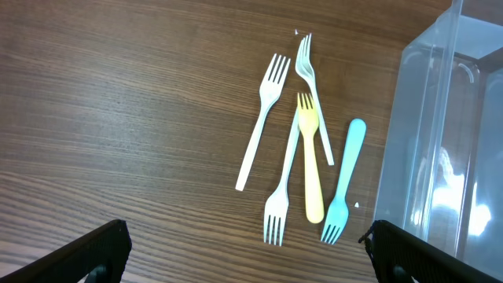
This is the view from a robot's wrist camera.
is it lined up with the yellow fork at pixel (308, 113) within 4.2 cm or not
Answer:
Nope.
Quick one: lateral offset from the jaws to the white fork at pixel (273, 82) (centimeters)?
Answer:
Right: 2.7 cm.
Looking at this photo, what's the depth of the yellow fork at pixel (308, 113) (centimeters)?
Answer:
31.4 cm.
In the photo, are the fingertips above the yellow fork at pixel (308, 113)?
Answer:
Nope.
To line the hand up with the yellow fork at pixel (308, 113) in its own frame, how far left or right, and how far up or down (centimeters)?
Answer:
Right: 7.0 cm, down: 3.5 cm.
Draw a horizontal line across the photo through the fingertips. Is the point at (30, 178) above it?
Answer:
Yep.
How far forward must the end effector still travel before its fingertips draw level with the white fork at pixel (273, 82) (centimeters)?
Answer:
24.9 cm.
